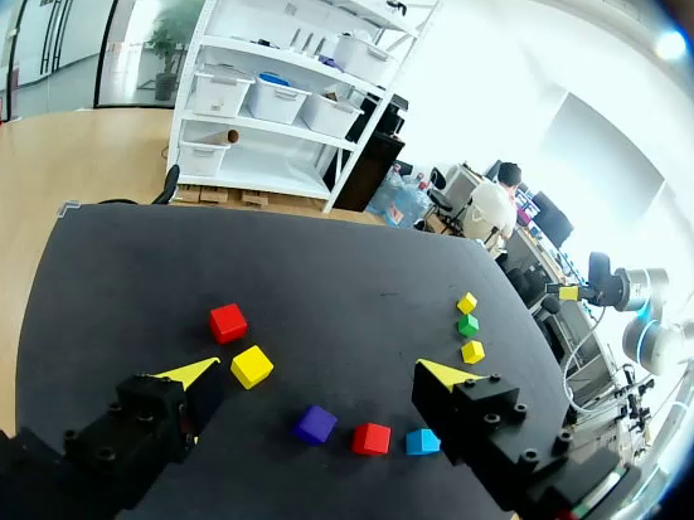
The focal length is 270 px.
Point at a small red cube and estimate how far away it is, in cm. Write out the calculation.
Pixel: (227, 324)
Opposite edges: (221, 307), (234, 339)
Size in pixels = √((234 - 221)² + (339 - 307)²) = 35 px
Physical size ≈ 3.6 cm
Distance from the camera = focal length × physical size / size in pixels = 270 × 3.6 / 35 = 27.8 cm
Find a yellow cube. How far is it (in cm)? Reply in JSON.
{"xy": [252, 367], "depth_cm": 23.9}
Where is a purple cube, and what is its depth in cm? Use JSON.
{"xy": [318, 423], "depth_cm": 22.3}
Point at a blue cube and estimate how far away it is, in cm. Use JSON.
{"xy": [421, 442], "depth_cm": 24.3}
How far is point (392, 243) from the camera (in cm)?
56.4
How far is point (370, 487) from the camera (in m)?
0.212
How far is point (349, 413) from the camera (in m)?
0.272
